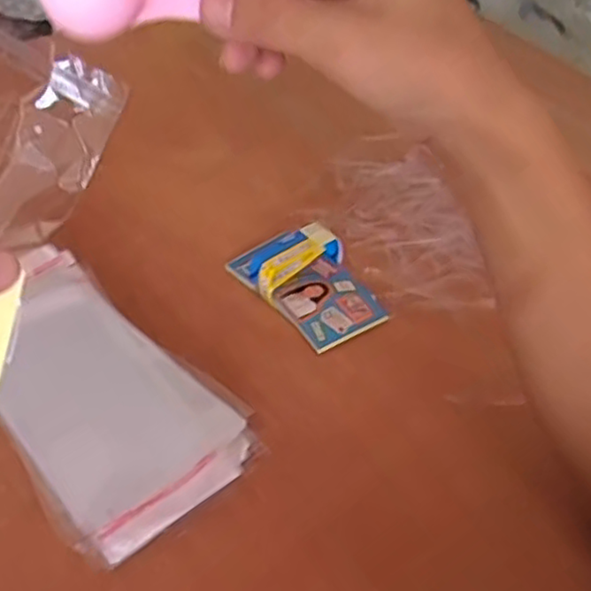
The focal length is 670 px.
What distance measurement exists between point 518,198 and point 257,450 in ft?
0.668

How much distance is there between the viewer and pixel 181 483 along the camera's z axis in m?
0.335

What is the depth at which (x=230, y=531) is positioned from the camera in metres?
0.348

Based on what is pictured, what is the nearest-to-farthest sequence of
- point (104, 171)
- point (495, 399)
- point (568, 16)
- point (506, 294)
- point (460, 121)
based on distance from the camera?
point (460, 121), point (506, 294), point (495, 399), point (104, 171), point (568, 16)

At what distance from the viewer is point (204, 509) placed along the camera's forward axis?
35.5cm

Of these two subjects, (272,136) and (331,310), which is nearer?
(331,310)

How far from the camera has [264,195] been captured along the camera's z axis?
56.6 centimetres

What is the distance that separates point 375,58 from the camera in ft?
0.798

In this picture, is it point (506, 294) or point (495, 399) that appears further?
point (495, 399)

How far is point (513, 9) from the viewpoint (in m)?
1.417

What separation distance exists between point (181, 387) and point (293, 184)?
0.816 feet

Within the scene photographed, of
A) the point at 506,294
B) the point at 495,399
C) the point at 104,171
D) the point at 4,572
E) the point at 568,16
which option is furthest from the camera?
the point at 568,16

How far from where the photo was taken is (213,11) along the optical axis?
0.807 ft

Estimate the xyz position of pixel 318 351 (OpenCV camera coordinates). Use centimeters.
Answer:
(1.5, 3.6, 43.6)

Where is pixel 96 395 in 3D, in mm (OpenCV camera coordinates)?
(-108, 55, 371)

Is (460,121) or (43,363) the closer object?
(460,121)

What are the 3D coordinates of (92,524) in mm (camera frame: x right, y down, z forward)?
(-96, 108, 324)

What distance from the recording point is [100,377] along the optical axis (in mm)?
378

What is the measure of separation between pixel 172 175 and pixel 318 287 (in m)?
0.189

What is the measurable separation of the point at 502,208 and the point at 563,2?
1.234 meters

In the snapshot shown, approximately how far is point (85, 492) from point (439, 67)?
0.835 feet

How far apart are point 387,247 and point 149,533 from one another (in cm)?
28.4

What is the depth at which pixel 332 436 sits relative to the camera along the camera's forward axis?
1.295 ft
